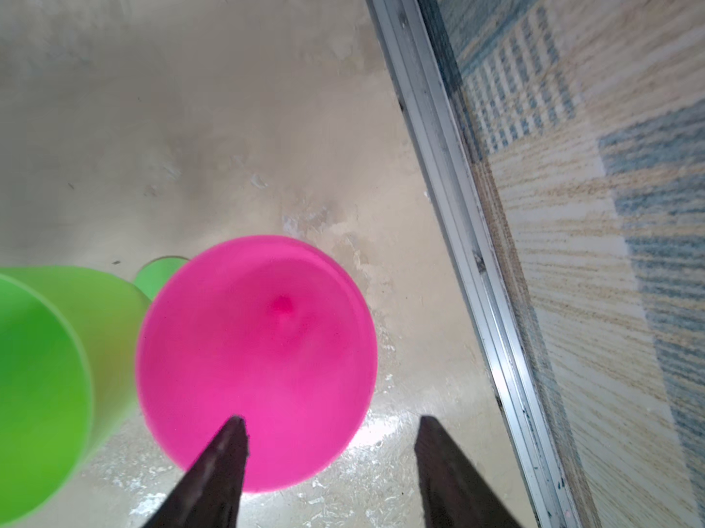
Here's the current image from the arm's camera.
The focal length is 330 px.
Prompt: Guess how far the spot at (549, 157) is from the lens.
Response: 23.6 centimetres

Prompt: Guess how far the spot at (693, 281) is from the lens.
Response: 17.5 centimetres

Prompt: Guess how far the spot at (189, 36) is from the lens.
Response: 25.3 centimetres

